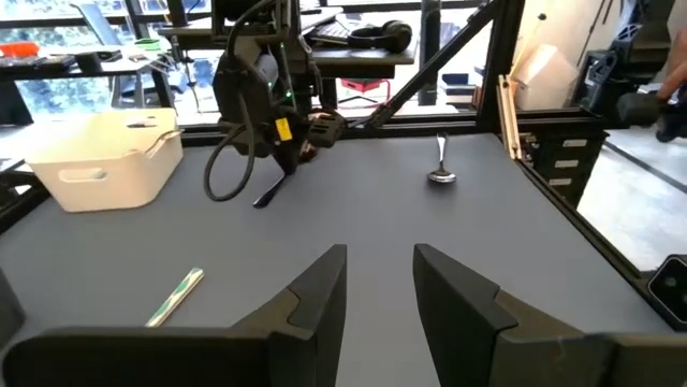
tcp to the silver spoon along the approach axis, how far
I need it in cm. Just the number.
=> 39.4
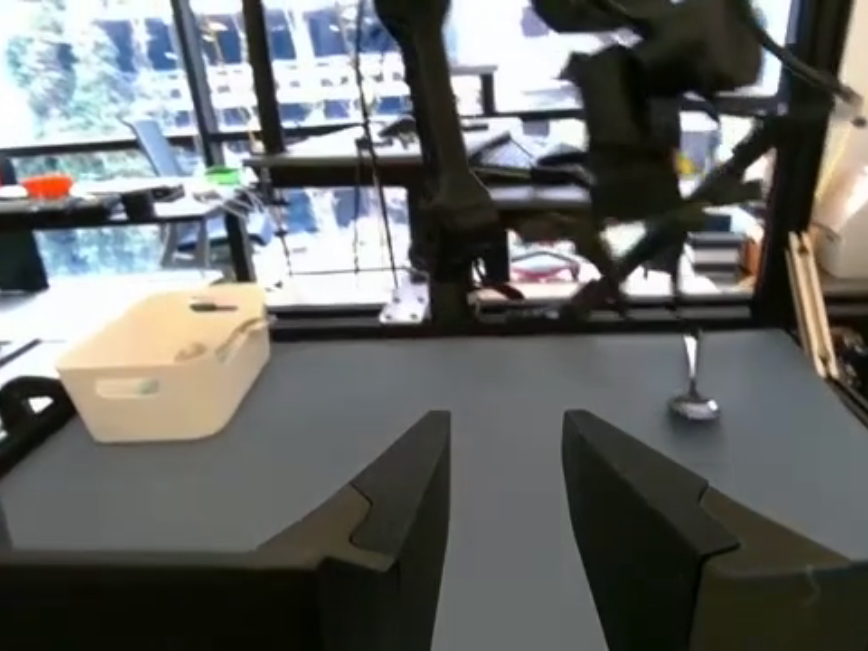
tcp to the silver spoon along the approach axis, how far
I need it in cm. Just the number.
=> 35.2
